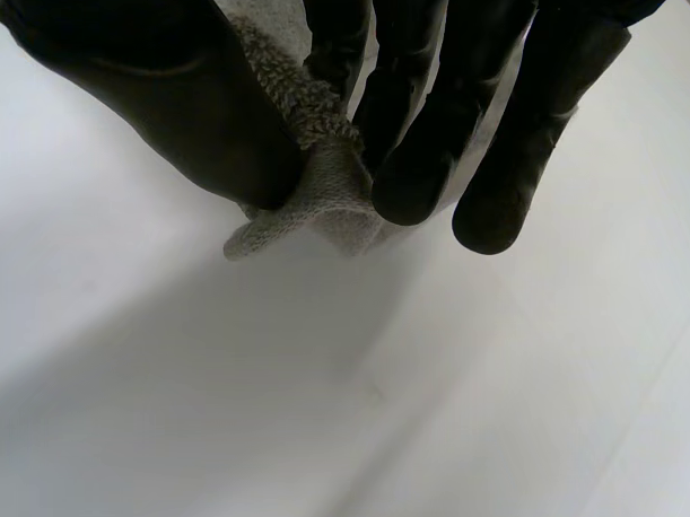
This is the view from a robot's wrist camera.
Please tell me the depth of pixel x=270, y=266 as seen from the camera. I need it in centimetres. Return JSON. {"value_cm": 24.4}
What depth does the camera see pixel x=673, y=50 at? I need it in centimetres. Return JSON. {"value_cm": 46.4}
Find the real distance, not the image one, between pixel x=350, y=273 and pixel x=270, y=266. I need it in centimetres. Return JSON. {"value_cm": 4.6}
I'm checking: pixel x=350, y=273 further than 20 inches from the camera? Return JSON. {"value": false}
